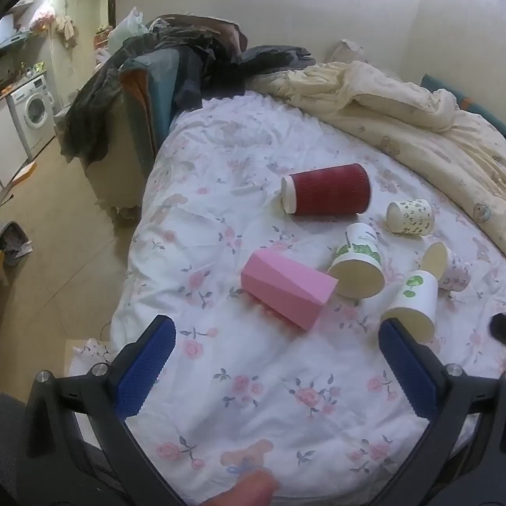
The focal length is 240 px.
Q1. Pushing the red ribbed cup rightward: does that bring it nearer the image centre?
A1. No

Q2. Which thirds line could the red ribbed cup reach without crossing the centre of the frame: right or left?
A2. Right

